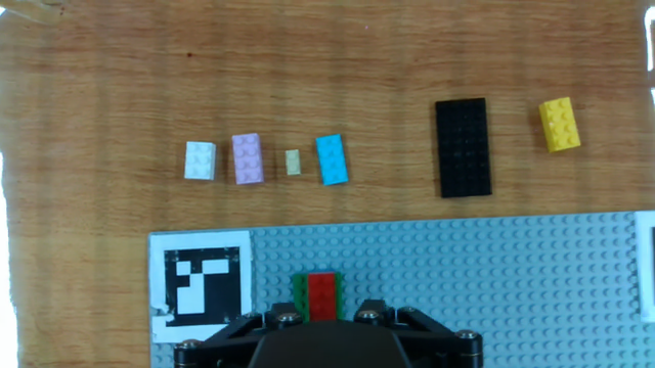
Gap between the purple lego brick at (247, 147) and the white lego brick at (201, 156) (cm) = 1.2 centimeters
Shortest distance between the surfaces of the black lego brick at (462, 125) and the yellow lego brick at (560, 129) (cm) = 3.3 centimeters
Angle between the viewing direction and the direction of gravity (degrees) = 4 deg
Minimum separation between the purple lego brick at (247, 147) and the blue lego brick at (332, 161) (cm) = 3.6 centimeters
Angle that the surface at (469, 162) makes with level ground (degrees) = 3 deg
